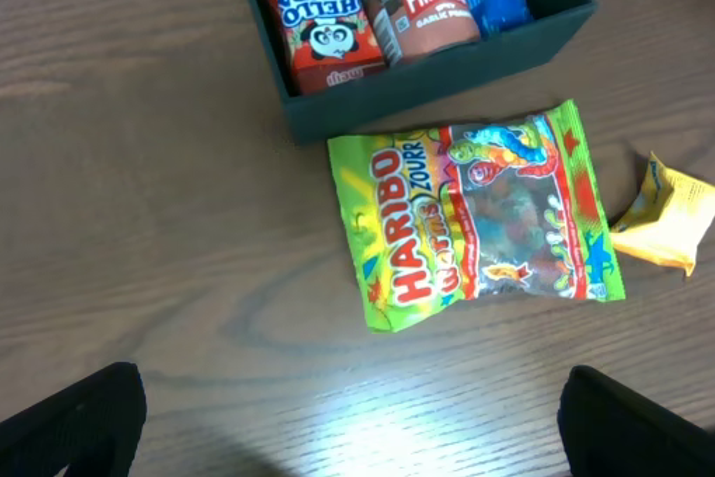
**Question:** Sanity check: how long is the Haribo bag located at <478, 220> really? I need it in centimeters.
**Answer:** 17.6 cm

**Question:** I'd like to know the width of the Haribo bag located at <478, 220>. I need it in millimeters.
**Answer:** 119 mm

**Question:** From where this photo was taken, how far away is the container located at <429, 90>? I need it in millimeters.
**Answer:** 318 mm

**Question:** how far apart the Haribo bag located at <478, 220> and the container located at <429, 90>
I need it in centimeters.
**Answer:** 9.8 cm

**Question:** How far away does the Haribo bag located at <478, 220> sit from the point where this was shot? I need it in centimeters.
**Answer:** 29.8 cm

